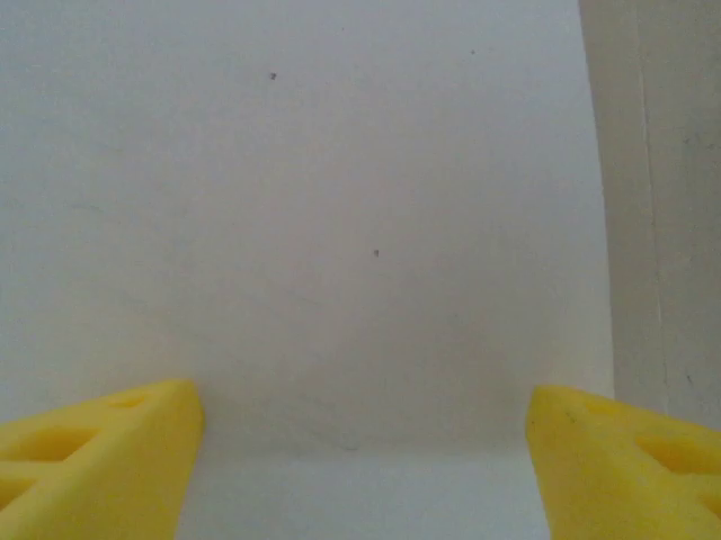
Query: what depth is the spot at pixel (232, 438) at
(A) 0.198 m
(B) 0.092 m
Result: B
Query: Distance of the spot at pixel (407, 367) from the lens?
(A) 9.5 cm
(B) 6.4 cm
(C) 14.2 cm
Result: A
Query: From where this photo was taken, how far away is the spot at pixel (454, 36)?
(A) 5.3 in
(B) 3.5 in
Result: B
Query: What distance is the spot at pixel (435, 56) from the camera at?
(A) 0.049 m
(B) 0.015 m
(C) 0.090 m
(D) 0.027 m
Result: C
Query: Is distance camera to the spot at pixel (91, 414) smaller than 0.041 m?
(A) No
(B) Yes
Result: A
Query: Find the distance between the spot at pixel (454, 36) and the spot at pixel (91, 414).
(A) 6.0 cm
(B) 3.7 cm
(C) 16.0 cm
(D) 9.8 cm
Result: D
